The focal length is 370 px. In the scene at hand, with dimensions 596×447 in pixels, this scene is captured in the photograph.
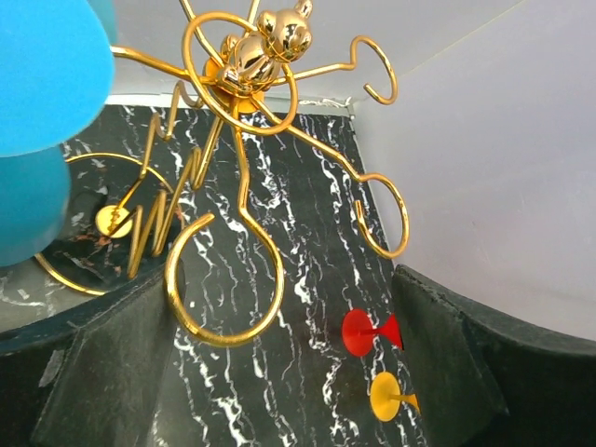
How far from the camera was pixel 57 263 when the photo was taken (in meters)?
0.345

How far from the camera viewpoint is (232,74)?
0.169 meters

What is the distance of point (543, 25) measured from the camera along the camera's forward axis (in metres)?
0.518

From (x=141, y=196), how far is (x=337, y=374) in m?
0.376

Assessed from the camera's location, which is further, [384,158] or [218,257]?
[384,158]

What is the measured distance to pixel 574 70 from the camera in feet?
1.620

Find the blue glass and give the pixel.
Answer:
[42,74]

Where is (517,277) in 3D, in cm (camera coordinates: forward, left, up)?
(57.4, -35.9, -8.1)

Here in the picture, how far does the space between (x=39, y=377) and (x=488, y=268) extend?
2.161 ft

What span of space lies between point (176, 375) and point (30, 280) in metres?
0.177

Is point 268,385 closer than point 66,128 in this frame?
No

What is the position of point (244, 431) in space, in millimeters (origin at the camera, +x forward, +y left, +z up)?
(436, 56, -248)

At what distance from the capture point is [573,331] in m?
0.532

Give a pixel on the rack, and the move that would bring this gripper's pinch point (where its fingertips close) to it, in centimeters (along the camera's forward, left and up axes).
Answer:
(251, 56), offset (1.6, 1.6, 9.6)

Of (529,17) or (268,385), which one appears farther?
(529,17)

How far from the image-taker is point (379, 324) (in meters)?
0.631

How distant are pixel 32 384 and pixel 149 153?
407 millimetres

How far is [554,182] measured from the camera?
1.702ft

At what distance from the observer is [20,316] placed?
33.3cm
